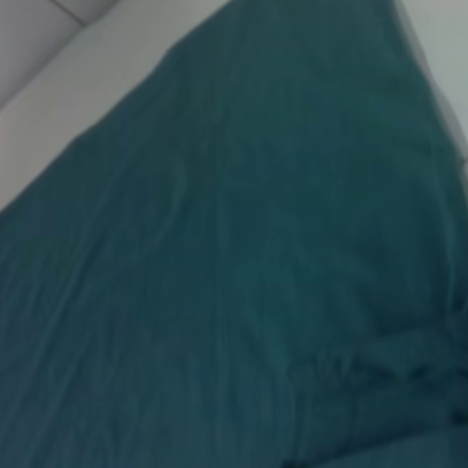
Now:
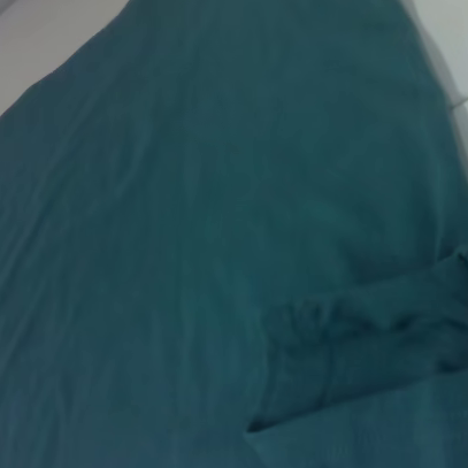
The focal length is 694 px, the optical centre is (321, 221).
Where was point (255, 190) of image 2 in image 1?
[283, 240]
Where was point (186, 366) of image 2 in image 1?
[222, 410]
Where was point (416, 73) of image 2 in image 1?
[429, 129]
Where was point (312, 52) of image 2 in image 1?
[333, 107]
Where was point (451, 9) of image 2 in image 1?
[461, 67]
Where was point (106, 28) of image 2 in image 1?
[143, 81]
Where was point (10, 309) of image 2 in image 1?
[60, 354]
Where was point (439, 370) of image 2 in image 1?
[453, 418]
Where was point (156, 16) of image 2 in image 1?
[190, 71]
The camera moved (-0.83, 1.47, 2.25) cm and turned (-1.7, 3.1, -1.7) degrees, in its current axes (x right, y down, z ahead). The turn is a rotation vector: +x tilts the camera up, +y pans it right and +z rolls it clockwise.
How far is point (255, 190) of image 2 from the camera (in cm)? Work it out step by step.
Match in image 1: (283, 240)
Lens distortion: small
Without the rotation = (283, 240) rotated by (1.7, -3.1, 1.7) degrees = (245, 218)
Disparity in y = 218 - 190 = 28 px
Pixels from centre = 218 - 221 = -3 px
Depth = (focal length × move down - pixels from centre × move ahead) / disparity = (694 × 1.47 - (-3) × 2.25) / 28 = (1020.18 - (-6.75)) / 28 = 1026.93 / 28 = 36.7 cm
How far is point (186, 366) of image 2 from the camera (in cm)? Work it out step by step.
Match in image 1: (222, 410)
Lens distortion: small
Without the rotation = (222, 410) rotated by (1.7, -3.1, 1.7) degrees = (179, 386)
Disparity in y = 386 - 366 = 20 px
Pixels from centre = 386 - 221 = 165 px
Depth = (focal length × move down - pixels from centre × move ahead) / disparity = (694 × 1.47 - 165 × 2.25) / 20 = (1020.18 - 371.25) / 20 = 648.93 / 20 = 32.4 cm
